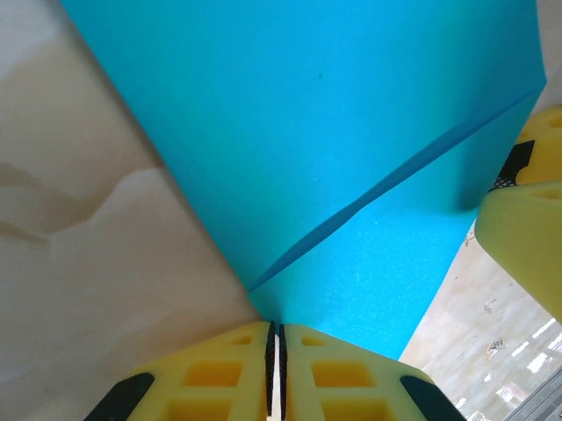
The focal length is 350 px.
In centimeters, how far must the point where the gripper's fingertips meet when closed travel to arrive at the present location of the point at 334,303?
1.9

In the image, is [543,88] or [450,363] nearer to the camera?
[543,88]

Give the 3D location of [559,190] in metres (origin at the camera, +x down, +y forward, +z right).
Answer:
(-0.005, 0.078, 0.065)

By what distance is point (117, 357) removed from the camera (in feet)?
0.254

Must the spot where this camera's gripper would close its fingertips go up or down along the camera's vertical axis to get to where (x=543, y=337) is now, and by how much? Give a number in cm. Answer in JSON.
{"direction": "down", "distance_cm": 4.4}

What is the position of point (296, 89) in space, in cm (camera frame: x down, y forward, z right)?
(-2.6, 7.1, 0.4)

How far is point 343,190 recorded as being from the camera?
3.41 inches

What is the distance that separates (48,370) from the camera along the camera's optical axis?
2.79 inches

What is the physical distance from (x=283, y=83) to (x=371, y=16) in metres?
0.024

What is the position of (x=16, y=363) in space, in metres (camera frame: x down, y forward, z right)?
(0.030, 0.067, -0.051)

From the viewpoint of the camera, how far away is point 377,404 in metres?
0.058

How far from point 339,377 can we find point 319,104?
2.28 inches

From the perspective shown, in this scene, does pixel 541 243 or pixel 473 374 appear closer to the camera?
pixel 541 243

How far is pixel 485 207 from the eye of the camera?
0.089m

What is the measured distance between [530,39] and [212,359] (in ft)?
0.396

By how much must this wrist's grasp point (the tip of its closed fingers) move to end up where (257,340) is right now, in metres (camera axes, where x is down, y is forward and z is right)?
(-0.005, -0.016, -0.005)

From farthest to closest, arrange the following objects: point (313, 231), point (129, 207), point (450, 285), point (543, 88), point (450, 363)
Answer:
point (450, 363) → point (450, 285) → point (543, 88) → point (313, 231) → point (129, 207)

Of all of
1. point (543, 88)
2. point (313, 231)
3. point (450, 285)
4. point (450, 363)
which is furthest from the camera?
point (450, 363)

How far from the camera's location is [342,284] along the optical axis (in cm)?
9.9

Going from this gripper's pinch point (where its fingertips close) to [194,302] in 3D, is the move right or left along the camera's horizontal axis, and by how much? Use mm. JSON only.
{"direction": "left", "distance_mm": 20}

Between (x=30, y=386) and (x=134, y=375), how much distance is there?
26 mm

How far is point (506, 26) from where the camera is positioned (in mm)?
91

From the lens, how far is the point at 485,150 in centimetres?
10.4

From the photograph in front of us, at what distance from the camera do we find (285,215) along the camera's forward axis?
82 mm

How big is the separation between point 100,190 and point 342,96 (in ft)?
0.175

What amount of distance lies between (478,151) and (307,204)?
59mm

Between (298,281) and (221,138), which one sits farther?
(298,281)
